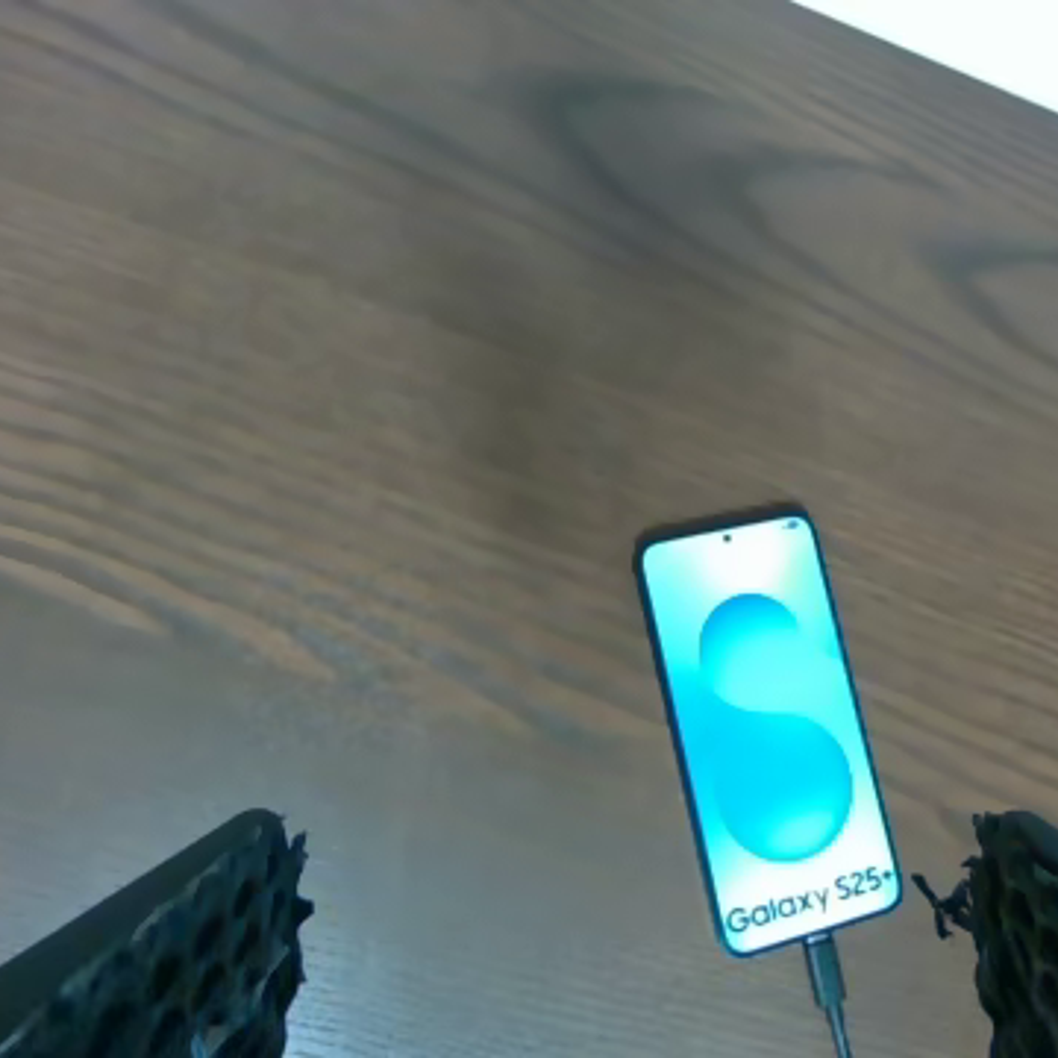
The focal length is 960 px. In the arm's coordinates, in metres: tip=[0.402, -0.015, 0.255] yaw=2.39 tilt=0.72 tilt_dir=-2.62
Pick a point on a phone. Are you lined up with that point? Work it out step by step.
Phone: pixel (780, 777)
Spot straight below the gripper: (443, 781)
Error right in the image ≈ 0.124 m
Error up in the image ≈ 0.002 m
Image right, in the arm's axes = (cos(yaw), sin(yaw)) = (cos(2.39), sin(2.39)) = (-0.731, 0.683)
Image up, in the arm's axes = (-sin(yaw), cos(yaw)) = (-0.683, -0.731)
Move = error right · image right + error up · image up = 0.124 · (-0.731, 0.683) + 0.002 · (-0.683, -0.731) = (-0.092, 0.083) m
Target = tip + move = (0.402, -0.015) + (-0.092, 0.083) = (0.310, 0.068) m
Length of the move = √((-0.092)² + 0.083²) = 0.124 m
Lined up (within 0.02 m)? 0.124 ≥ 0.02, so no
